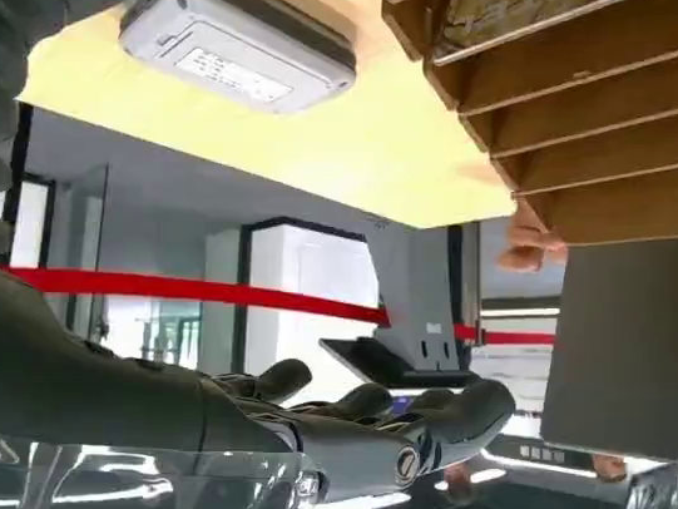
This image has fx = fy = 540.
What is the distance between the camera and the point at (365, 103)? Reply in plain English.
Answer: It's about 42.7 cm away.
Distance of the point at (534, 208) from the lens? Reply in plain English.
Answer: Roughly 24.2 cm.
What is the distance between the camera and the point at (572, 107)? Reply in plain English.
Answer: The depth is 20.4 cm.
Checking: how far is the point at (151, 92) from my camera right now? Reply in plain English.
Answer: 43.9 cm or so.
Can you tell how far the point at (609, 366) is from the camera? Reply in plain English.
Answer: Looks like 27.9 cm.
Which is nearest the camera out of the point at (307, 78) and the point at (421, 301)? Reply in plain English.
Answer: Looks like the point at (307, 78).
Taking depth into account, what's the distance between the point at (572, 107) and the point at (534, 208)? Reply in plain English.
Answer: It comes to 5.3 cm.
